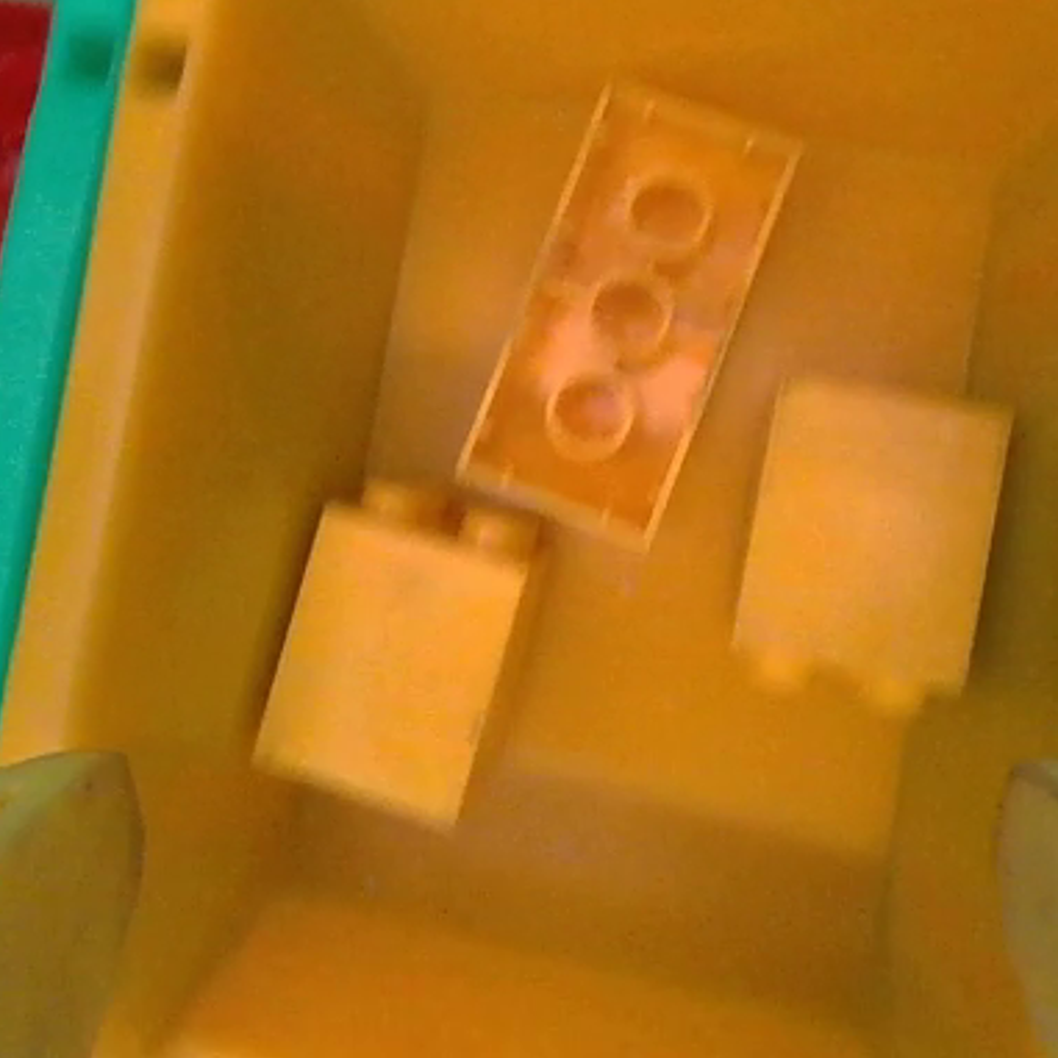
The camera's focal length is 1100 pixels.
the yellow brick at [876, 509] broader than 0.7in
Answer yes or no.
yes
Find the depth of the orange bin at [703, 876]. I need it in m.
0.180
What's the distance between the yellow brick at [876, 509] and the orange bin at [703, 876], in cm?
7.4
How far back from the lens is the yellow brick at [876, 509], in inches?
5.8
